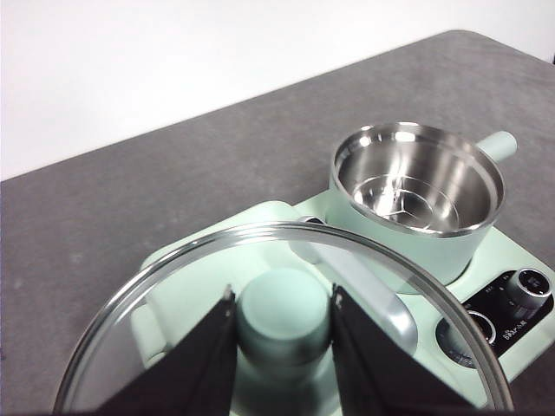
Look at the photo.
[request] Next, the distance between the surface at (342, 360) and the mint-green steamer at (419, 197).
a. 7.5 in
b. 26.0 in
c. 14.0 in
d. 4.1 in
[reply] c
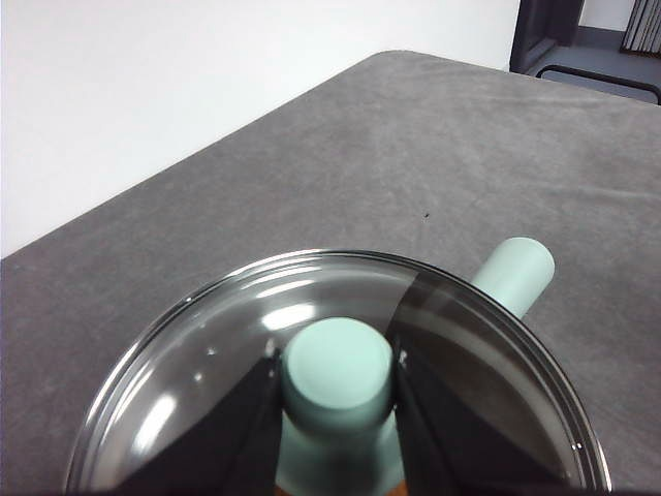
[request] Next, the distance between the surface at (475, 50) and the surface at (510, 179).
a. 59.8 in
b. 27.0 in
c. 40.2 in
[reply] b
